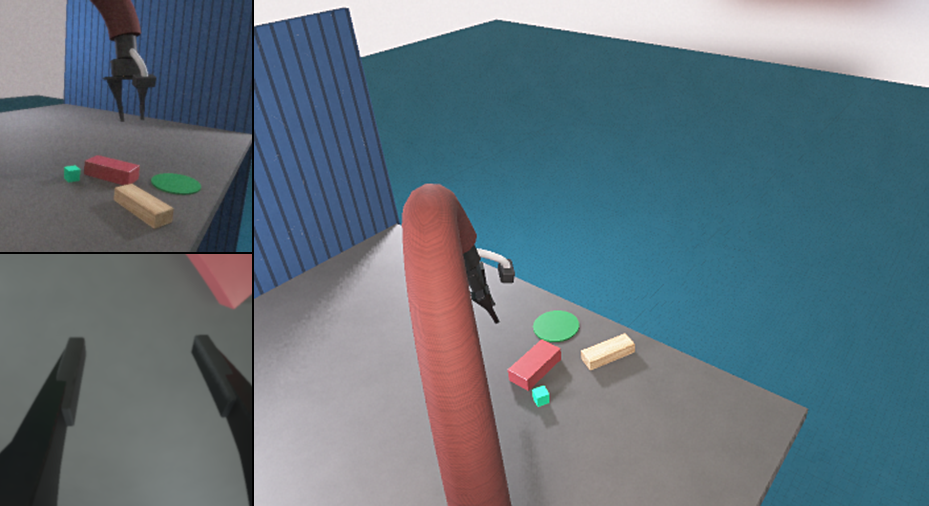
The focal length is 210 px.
Query: i need the depth for pixel [9, 263]
Give it in cm.
Result: The distance between the lens and pixel [9, 263] is 15.5 cm.
Query: i need the depth for pixel [147, 476]
Give it in cm.
Result: The distance between the lens and pixel [147, 476] is 29.1 cm.
Query: i need the depth for pixel [95, 259]
Give it in cm.
Result: The distance between the lens and pixel [95, 259] is 15.5 cm.
Query: i need the depth for pixel [14, 330]
Give it in cm.
Result: The distance between the lens and pixel [14, 330] is 18.8 cm.
Query: i need the depth for pixel [130, 496]
Give it in cm.
Result: The distance between the lens and pixel [130, 496] is 32.2 cm.
Query: i need the depth for pixel [115, 390]
Give it in cm.
Result: The distance between the lens and pixel [115, 390] is 21.8 cm.
Query: Looking at this photo, what's the depth of pixel [150, 393]? Give it in cm.
Result: The picture puts pixel [150, 393] at a depth of 21.9 cm.
